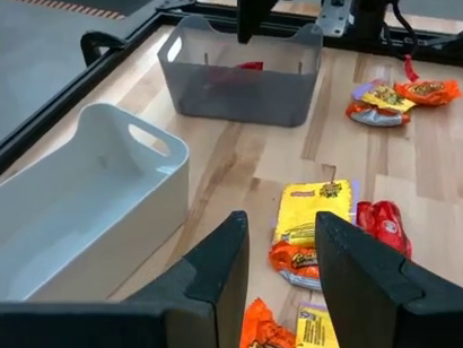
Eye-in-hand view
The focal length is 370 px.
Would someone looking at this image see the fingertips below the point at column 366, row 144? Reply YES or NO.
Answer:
YES.
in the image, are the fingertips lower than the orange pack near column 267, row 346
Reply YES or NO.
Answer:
NO.
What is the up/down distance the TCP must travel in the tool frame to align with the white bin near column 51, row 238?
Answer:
Looking through the wrist camera, the vertical separation between the gripper's forward line and the white bin near column 51, row 238 is 132 mm down.
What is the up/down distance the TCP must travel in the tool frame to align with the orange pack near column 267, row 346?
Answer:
Looking through the wrist camera, the vertical separation between the gripper's forward line and the orange pack near column 267, row 346 is 159 mm down.
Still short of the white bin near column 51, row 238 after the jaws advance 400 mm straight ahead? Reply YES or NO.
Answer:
NO
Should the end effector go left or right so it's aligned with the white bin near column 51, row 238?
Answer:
The white bin near column 51, row 238 lies to the gripper's left.
